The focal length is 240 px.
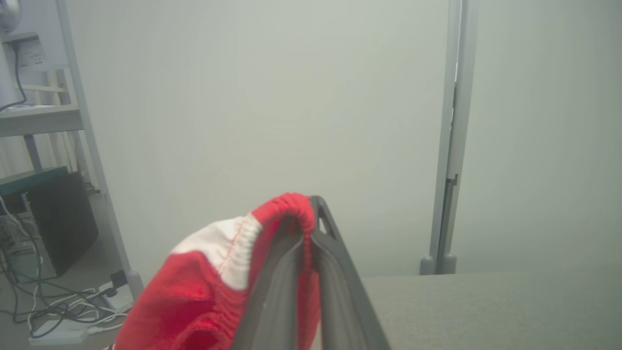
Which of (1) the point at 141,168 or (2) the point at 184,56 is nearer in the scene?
(2) the point at 184,56

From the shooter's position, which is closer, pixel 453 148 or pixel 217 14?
pixel 217 14

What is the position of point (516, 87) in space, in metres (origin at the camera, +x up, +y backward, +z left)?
(0.266, -0.615, -0.550)

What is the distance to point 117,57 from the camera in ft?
1.916

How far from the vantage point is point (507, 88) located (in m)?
0.617

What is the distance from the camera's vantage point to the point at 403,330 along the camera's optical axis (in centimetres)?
34.4

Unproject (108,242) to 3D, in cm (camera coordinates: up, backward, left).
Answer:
(-37.5, -153.8, 134.7)

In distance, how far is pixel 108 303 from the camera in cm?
94.1

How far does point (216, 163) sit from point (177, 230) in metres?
0.251

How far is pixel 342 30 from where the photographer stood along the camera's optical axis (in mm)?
586

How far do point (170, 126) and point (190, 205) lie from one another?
23.0 cm

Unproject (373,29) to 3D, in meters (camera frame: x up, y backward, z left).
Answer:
(0.392, -0.585, -0.156)

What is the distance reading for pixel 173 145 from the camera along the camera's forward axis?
0.653 m

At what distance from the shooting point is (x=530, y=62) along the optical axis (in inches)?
23.43

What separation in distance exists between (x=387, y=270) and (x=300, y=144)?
0.488 m

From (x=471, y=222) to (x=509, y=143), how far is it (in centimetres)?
25.4

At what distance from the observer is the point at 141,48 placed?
58.1 cm

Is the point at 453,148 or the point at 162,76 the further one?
the point at 453,148

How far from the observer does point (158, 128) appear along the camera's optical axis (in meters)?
0.637

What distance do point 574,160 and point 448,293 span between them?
63.8cm

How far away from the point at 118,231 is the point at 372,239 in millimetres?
783
